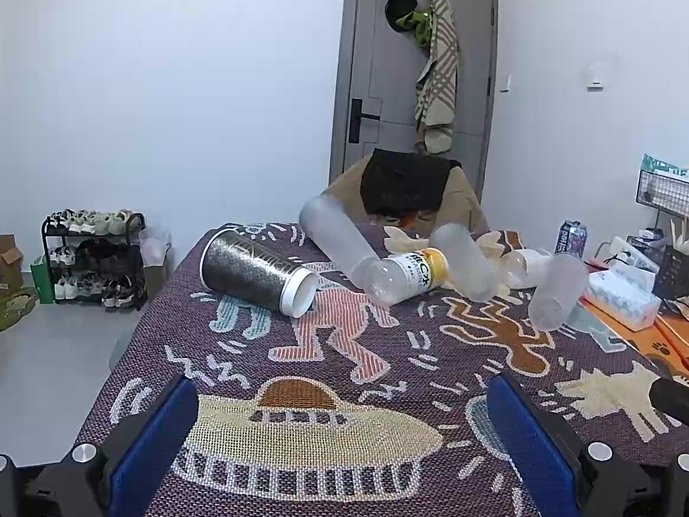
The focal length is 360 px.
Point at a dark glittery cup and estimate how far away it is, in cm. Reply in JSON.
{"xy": [255, 269], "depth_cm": 42.9}
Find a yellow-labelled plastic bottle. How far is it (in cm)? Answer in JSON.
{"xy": [408, 274], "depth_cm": 47.4}
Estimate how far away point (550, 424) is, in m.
0.08
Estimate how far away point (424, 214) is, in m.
1.16
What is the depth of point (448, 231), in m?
0.61
